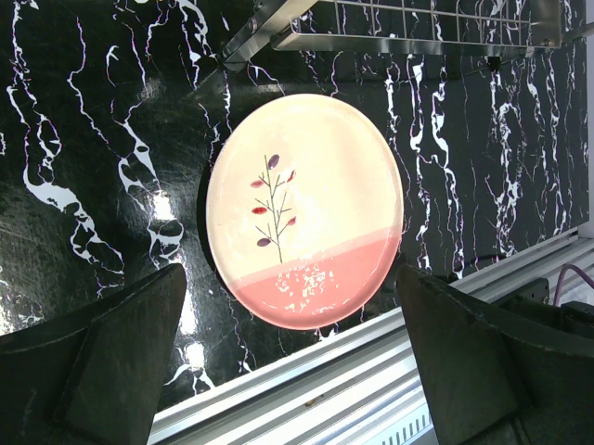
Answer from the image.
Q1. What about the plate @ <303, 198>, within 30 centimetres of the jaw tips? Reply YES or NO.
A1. YES.

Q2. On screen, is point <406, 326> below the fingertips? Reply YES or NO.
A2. YES.

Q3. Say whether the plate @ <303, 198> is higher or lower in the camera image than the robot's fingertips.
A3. Higher.

